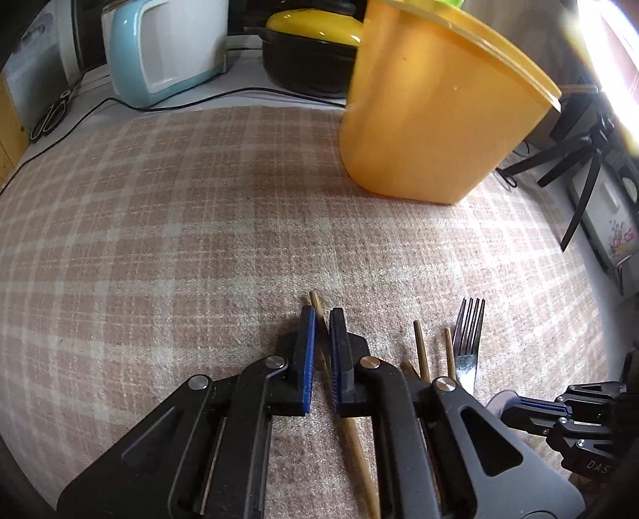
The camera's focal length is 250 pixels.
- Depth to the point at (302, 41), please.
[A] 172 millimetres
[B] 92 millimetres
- [A]
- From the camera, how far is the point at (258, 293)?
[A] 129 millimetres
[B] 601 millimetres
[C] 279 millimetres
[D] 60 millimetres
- [A]
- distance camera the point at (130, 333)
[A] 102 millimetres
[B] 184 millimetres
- [A]
